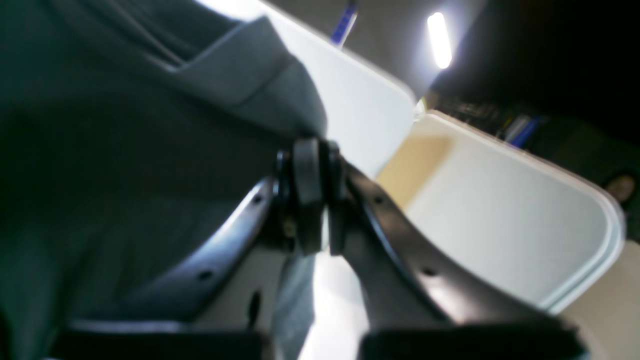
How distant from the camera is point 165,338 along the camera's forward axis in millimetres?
38

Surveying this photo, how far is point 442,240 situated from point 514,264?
13.9 centimetres

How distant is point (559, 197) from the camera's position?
0.36 metres

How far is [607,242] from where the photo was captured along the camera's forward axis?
0.982 ft

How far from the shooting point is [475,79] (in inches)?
90.37

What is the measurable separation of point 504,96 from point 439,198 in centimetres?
233.1

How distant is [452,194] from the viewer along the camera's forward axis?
1.736ft

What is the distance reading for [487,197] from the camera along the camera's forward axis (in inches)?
18.21

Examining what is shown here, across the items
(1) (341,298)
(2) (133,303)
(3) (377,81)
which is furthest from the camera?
(1) (341,298)

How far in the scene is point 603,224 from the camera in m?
0.31

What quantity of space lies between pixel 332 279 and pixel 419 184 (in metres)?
0.33

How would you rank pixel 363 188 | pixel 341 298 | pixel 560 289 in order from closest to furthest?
pixel 363 188 < pixel 560 289 < pixel 341 298

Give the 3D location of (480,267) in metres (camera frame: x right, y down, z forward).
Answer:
(0.262, 0.143, 0.449)

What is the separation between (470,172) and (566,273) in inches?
8.55

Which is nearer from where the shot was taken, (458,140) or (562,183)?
(562,183)

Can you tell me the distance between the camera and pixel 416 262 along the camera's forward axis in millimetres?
61

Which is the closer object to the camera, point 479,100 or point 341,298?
point 341,298

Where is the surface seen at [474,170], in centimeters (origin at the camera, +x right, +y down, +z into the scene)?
(28.0, -1.9, 50.0)

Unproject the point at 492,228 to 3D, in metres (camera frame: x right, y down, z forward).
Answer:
(0.277, 0.077, 0.441)

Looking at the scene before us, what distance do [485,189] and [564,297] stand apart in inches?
7.39

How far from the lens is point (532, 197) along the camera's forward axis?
39.1cm

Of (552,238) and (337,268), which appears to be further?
(337,268)
